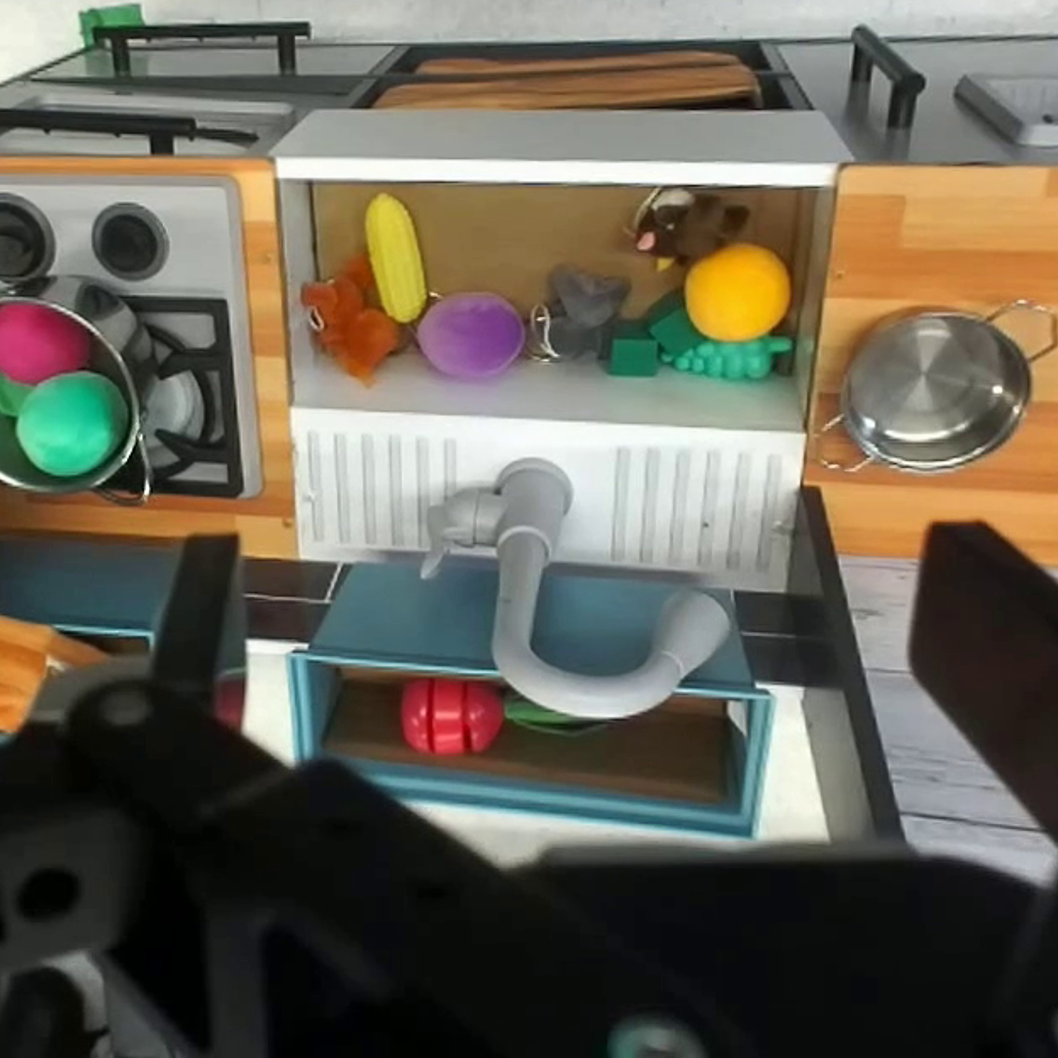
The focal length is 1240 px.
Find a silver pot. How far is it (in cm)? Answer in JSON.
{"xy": [936, 382], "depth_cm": 72.0}
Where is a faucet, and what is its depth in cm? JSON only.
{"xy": [506, 517], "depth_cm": 78.4}
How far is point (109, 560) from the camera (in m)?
0.870
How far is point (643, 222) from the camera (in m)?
0.827
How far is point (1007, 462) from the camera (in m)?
0.737
